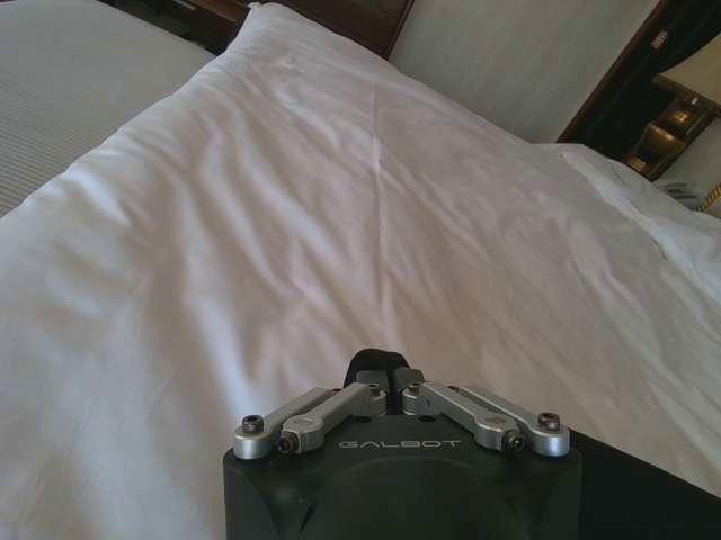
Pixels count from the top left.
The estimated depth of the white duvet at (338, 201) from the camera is 50.0 cm.
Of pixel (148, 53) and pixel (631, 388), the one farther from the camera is pixel (148, 53).
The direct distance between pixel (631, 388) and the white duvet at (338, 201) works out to 39.5 cm.
